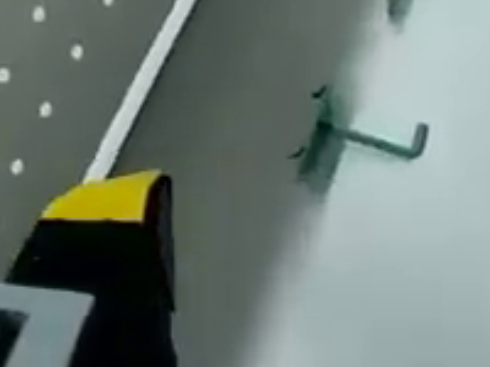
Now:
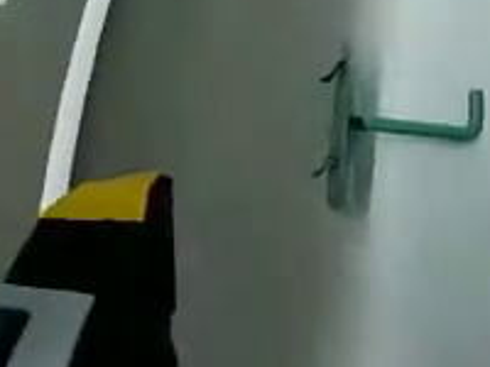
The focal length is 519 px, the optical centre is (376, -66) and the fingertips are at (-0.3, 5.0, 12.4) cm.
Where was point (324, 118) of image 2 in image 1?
[309, 122]
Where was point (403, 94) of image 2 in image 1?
[369, 116]
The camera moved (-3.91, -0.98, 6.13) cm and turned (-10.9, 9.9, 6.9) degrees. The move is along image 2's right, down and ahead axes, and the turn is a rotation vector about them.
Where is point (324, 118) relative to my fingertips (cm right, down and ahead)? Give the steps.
Same point in image 1: (309, 122)
Lens distortion: large, but it mostly cancels out here
Corrected for the turn = (309, 122) rotated by (10.9, -9.9, -6.9) degrees = (238, 32)
Parallax in x = 238 - 324 = -86 px
Pixels from centre = 238 - 376 = -138 px
Depth = (focal length * move right - pixels from centre * move ahead) / parallax = (519 * (-3.91) - (-138) * 6.13) / (-86) = (-2029.29 - (-845.94)) / (-86) = -1183.35 / (-86) = 13.8 cm
Right of the camera ~ -1.4 cm
Down from the camera ~ 5.1 cm
From the fingertips = (right, down, depth) - fingertips = (-1.4, 5.1, 13.8) - (-0.3, 5.0, 12.4) = (-1.1, 0.1, 1.4) cm
If I closed now, would that point be between the fingertips? maybe
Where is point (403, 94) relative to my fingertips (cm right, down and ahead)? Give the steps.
Same point in image 1: (369, 116)
Lens distortion: small
Corrected for the turn = (369, 116) rotated by (10.9, -9.9, -6.9) degrees = (296, 17)
Parallax in x = 296 - 403 = -107 px
Pixels from centre = 296 - 376 = -80 px
Depth = (focal length * move right - pixels from centre * move ahead) / parallax = (519 * (-3.91) - (-80) * 6.13) / (-107) = (-2029.29 - (-490.4)) / (-107) = -1538.89 / (-107) = 14.4 cm
Right of the camera ~ 0.8 cm
Down from the camera ~ 4.6 cm
From the fingertips = (right, down, depth) - fingertips = (0.8, 4.6, 14.4) - (-0.3, 5.0, 12.4) = (1.1, -0.4, 2.0) cm
If I closed now, would that point be between the fingertips? no
